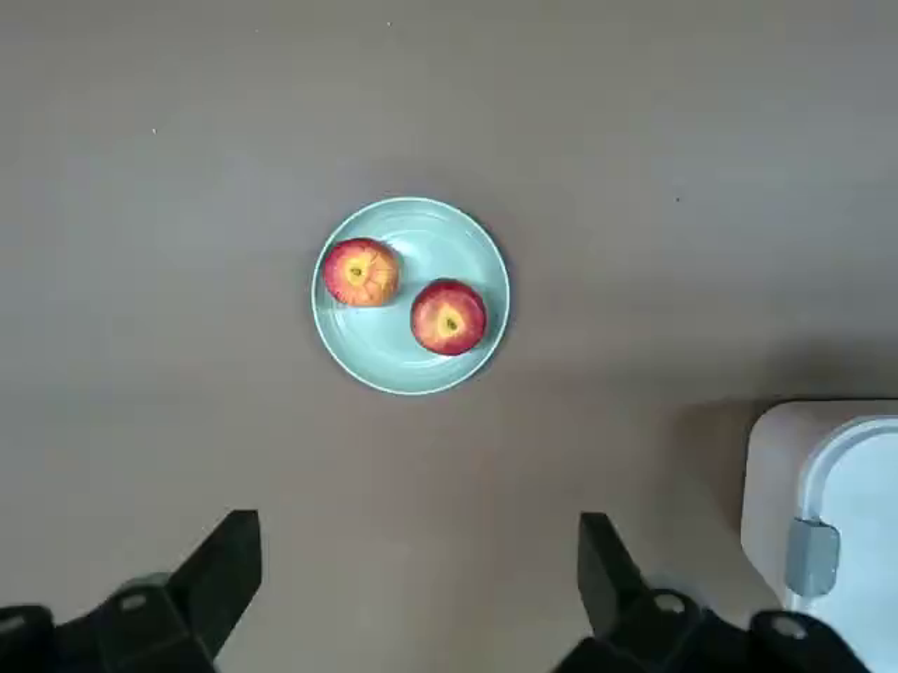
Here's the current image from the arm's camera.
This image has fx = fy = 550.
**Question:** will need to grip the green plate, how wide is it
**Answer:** 201 mm

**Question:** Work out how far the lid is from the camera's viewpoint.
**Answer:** 449 mm

